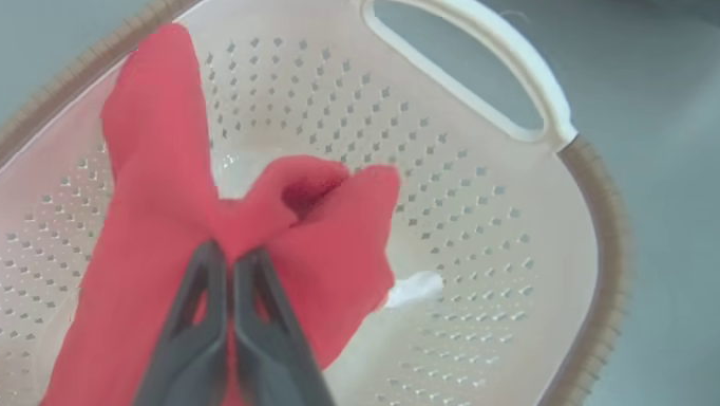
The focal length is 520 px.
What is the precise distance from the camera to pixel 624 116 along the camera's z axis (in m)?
0.462

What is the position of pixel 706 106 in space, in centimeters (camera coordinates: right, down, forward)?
(28.0, -7.9, 48.3)

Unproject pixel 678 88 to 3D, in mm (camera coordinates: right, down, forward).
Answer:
(257, -94, 481)

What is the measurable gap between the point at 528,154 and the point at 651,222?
255mm

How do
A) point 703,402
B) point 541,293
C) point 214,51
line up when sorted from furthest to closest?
point 703,402 > point 214,51 > point 541,293

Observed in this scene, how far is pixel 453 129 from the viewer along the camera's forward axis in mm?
259

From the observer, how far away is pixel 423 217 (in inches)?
11.95

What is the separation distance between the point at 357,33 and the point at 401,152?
0.228 feet

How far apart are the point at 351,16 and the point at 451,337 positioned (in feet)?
0.536

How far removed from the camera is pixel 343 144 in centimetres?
31.3

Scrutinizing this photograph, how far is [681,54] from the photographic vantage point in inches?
19.26

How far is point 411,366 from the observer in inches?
11.05

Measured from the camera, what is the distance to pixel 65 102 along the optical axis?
0.734 feet

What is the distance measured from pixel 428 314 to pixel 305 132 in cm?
12.9

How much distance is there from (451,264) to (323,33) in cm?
13.8

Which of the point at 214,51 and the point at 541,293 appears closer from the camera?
the point at 541,293

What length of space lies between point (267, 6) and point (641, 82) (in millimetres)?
349

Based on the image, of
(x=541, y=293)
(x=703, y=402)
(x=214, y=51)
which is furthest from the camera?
(x=703, y=402)

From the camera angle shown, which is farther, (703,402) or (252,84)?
(703,402)

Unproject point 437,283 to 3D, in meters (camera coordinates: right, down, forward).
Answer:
(0.042, 0.045, 0.302)

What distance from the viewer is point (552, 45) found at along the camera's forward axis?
0.459m

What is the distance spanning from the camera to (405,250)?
32.3cm
